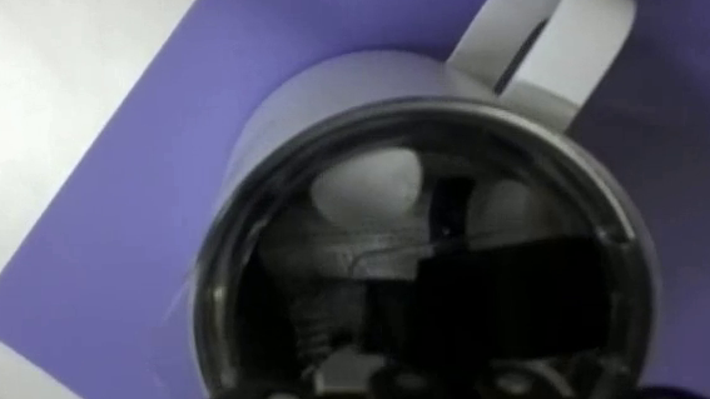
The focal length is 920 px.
Of the spot at pixel (428, 169) and the spot at pixel (93, 190), which lies nearer to the camera? Answer: The spot at pixel (428, 169) is nearer the lens.
At what distance from the camera does the spot at pixel (227, 213) appear? Use cm. A rough figure will do. Answer: The spot at pixel (227, 213) sits about 17 cm away.
I'm trying to figure out if the spot at pixel (531, 13) or the spot at pixel (383, 121) is closer to the camera. Which? Answer: The spot at pixel (383, 121) is closest.
Tell me the distance from the camera to the spot at pixel (49, 93). Use cm. A rough figure will do. Answer: It's roughly 25 cm from the lens.
How far apart, point to point, are the spot at pixel (531, 13) and the spot at pixel (93, 190)? Use cm. A rough figure will do. Answer: The distance is about 14 cm.
How far back from the lens is the spot at pixel (407, 110)? Use cm. A rough figure will do. Answer: Depth: 17 cm.
